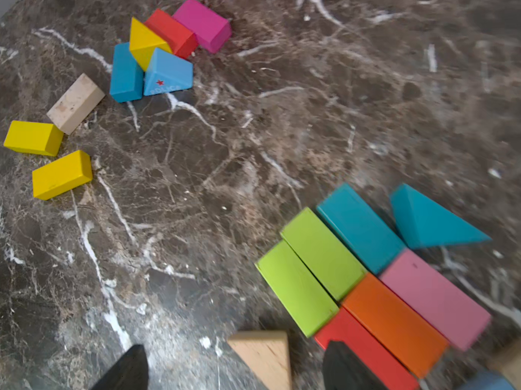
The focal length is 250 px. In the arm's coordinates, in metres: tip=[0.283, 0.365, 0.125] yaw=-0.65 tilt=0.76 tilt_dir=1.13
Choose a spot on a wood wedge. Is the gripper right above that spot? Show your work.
Wood wedge: at (265, 358)
Spot straight below the gripper: (265, 321)
Error right in the picture ~ 0.002 m
Error up in the picture ~ -0.019 m
Picture right, in the arm's axes = (cos(yaw), sin(yaw)) = (cos(-0.65), sin(-0.65)) = (0.796, -0.605)
Picture up, in the arm's axes = (-sin(yaw), cos(yaw)) = (0.605, 0.796)
Move = error right * picture right + error up * picture up = 0.002 * (0.796, -0.605) + (-0.019) * (0.605, 0.796) = (-0.010, -0.016) m
New position = tip + move = (0.283, 0.365) + (-0.010, -0.016) = (0.273, 0.349) m
Distance to move = sqrt((-0.010)**2 + (-0.016)**2) = 0.019 m
Lined up (within 0.02 m)? 0.019 < 0.02, so yes
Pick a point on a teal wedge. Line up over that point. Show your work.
Teal wedge: at (425, 221)
Spot straight below the gripper: (265, 321)
Error right in the picture ~ 0.108 m
Error up in the picture ~ 0.063 m
Picture right, in the arm's axes = (cos(yaw), sin(yaw)) = (cos(-0.65), sin(-0.65)) = (0.796, -0.605)
Picture up, in the arm's axes = (-sin(yaw), cos(yaw)) = (0.605, 0.796)
Move = error right * picture right + error up * picture up = 0.108 * (0.796, -0.605) + 0.063 * (0.605, 0.796) = (0.124, -0.015) m
New position = tip + move = (0.283, 0.365) + (0.124, -0.015) = (0.407, 0.350) m
Distance to move = sqrt(0.124**2 + (-0.015)**2) = 0.125 m
Already lined up (within 0.02 m)? 0.125 >= 0.02, so no
